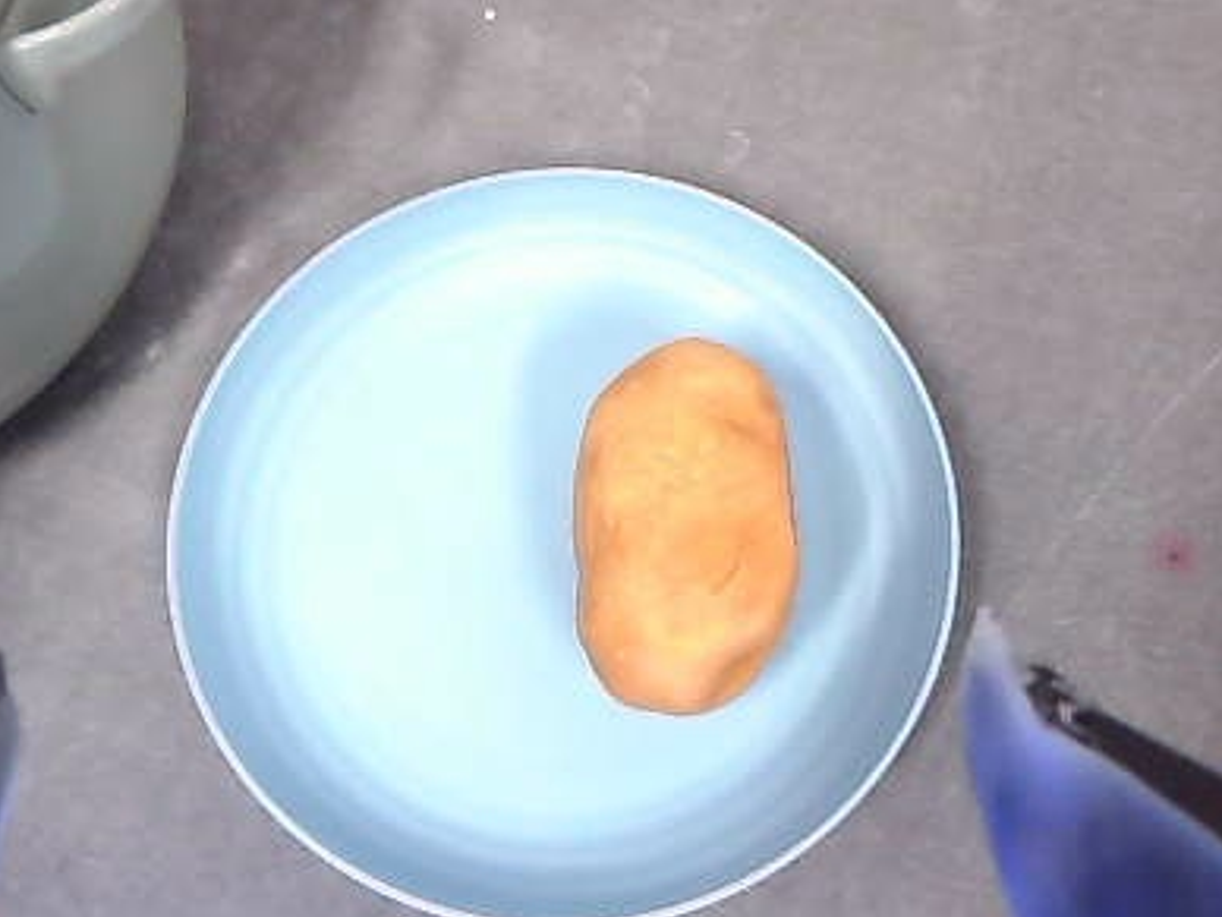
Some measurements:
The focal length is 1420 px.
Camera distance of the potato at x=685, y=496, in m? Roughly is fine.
0.32 meters

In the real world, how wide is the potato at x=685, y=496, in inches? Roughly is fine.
2 inches

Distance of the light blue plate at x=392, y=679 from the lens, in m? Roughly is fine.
0.37 meters

